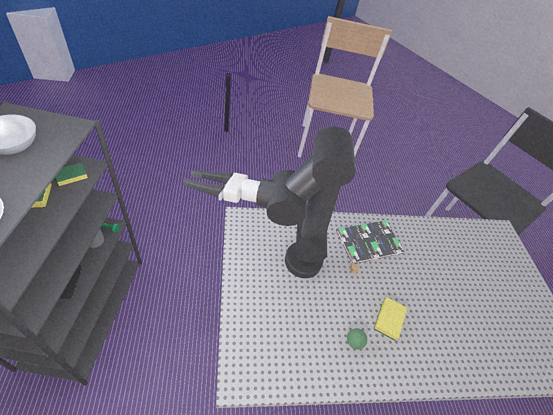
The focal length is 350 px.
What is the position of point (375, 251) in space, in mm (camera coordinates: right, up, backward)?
(343, -152, -1212)

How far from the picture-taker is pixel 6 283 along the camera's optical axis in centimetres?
98.5

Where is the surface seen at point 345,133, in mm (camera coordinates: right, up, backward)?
(157, 168, -793)

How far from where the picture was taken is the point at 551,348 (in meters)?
1.089

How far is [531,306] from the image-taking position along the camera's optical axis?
1.178 meters

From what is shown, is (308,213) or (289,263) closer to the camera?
(308,213)

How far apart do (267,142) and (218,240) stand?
0.969m

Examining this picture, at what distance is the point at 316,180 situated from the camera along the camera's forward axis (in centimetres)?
78.9

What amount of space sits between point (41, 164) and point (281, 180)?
28.70 inches

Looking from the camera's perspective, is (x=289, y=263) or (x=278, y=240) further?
(x=278, y=240)

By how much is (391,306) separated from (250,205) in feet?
4.396

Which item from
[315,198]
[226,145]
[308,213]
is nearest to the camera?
[315,198]

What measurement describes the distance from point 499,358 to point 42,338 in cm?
151.5

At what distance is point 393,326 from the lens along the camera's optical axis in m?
1.030

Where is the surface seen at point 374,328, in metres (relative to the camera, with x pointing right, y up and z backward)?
(0.291, -0.359, -1.043)

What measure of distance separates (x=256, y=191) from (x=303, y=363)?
49.2cm

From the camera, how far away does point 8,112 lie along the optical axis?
114.5 cm

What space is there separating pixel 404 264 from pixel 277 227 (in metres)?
0.455

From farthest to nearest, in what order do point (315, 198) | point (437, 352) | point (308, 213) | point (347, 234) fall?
point (347, 234), point (437, 352), point (308, 213), point (315, 198)

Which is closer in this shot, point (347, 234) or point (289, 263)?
point (289, 263)

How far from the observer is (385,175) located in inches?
103.85

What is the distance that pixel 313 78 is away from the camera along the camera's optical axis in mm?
2481

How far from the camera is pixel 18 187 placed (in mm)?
968
